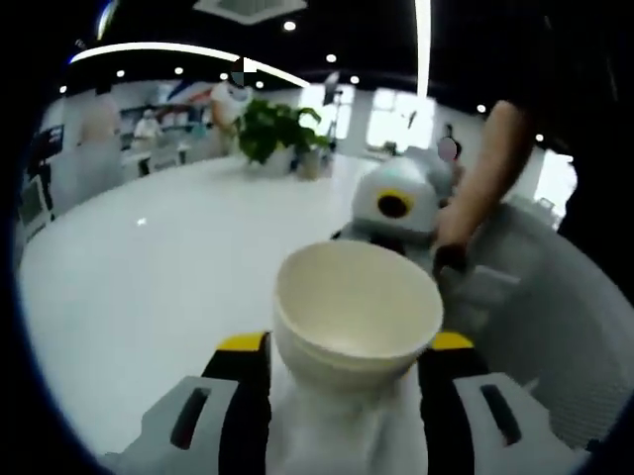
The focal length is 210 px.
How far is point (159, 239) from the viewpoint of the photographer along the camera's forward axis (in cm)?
26.8

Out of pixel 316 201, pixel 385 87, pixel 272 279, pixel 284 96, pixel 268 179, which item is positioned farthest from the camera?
pixel 284 96

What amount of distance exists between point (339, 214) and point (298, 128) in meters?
0.405

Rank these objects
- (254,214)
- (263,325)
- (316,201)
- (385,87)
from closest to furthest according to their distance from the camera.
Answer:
(263,325)
(254,214)
(316,201)
(385,87)

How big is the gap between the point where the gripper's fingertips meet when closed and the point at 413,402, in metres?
0.106

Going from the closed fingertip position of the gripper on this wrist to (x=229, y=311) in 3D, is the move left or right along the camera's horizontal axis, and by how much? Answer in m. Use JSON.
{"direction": "left", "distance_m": 0.112}

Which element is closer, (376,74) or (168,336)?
(168,336)

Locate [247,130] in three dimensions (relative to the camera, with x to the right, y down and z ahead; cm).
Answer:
(-32.2, -39.6, 60.7)

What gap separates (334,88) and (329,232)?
2.037 m

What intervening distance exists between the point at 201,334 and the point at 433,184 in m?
0.245

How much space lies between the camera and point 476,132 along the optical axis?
13.699ft

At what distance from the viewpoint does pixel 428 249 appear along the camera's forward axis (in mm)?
186

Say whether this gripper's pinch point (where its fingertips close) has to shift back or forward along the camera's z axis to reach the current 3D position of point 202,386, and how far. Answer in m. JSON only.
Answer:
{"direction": "back", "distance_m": 0.070}

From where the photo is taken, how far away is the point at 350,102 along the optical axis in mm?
4957

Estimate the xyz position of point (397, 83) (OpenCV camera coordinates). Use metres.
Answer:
(1.578, -4.345, 4.353)

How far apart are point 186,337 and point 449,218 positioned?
0.321m

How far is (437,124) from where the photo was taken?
4495mm

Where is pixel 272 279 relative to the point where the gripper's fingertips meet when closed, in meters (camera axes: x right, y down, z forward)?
(-0.079, -0.006, 0.124)

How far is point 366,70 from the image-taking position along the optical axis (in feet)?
12.353

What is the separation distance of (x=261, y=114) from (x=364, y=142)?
212.18 inches

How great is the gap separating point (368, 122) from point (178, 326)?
6.052 m

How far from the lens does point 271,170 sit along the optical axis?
73.1 cm

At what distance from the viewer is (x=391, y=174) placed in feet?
0.486

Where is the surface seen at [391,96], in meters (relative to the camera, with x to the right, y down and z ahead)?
(1.412, -3.983, 4.572)

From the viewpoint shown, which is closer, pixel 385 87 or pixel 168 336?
pixel 168 336

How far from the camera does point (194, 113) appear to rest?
10.813ft
